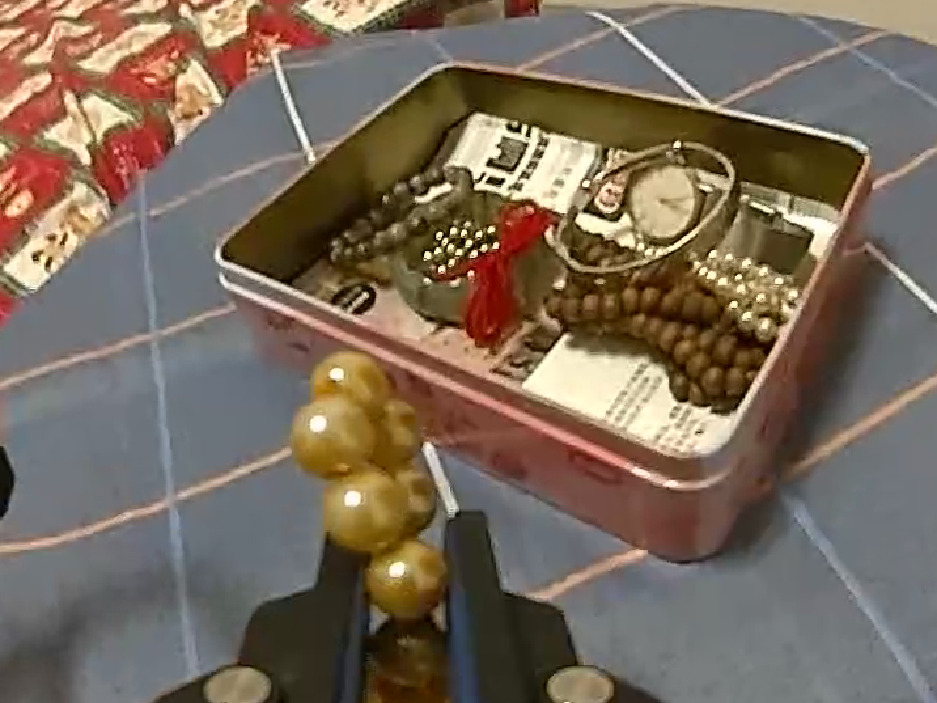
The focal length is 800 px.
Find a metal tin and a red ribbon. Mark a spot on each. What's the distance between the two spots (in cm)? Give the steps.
Metal tin: at (675, 505), depth ≈ 18.8 cm
Red ribbon: at (494, 305), depth ≈ 27.6 cm
Difference in the image plane ≈ 6.3 cm
Depth difference = 27.6 - 18.8 = 8.8 cm
Straight-line distance = sqrt(difference in the image plane^2 + depth difference^2) = sqrt(6.3^2 + 8.8^2) = 10.8 cm
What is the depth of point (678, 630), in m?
0.191
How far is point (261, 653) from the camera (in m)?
0.086
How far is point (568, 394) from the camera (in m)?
0.256
